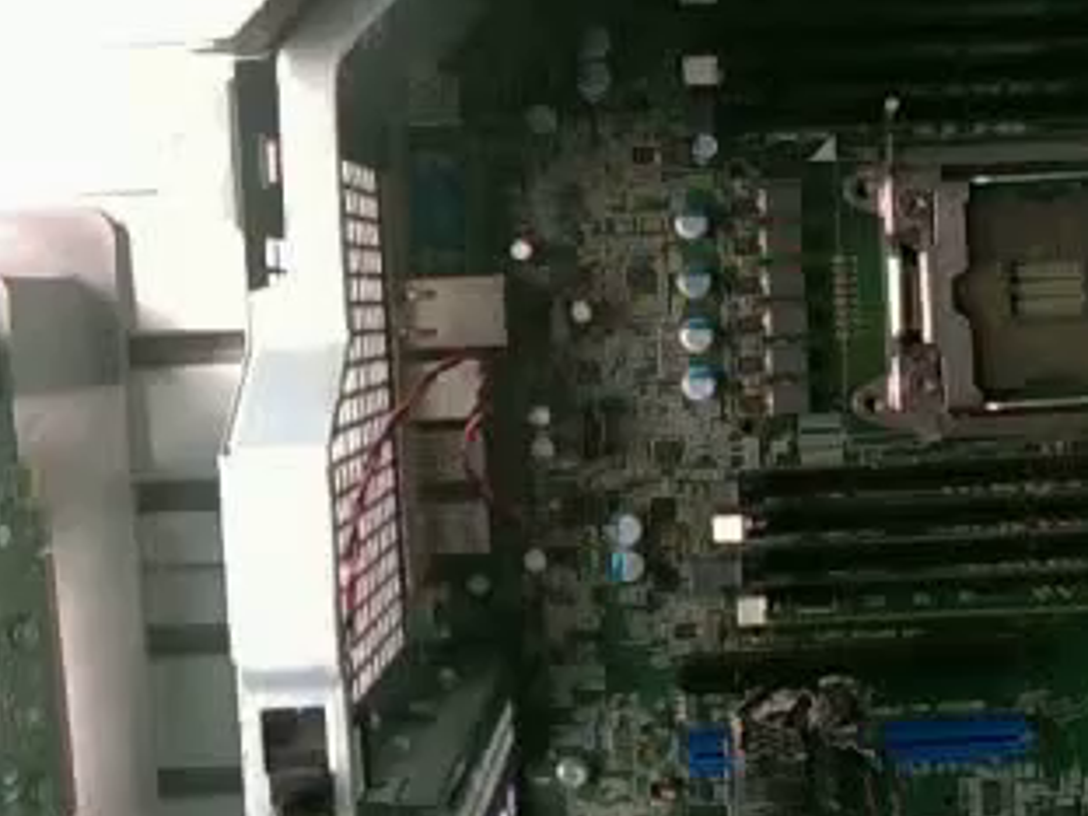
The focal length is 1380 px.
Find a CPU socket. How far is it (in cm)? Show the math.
Pixel: (1044, 260)
Opposite edges: (1038, 144), (1045, 431)
Apparent span = sqrt((1045 - 1038)^2 + (431 - 144)^2) = 287 px
Actual span: about 7.6 cm
Distance from the camera = focal length * actual span / apparent span = 1380 * 7.6 / 287 = 36.5 cm
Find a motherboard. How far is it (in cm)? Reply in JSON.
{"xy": [1005, 436], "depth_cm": 36.7}
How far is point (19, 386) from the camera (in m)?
0.339
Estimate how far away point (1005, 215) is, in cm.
36.5
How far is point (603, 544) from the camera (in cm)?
36.8
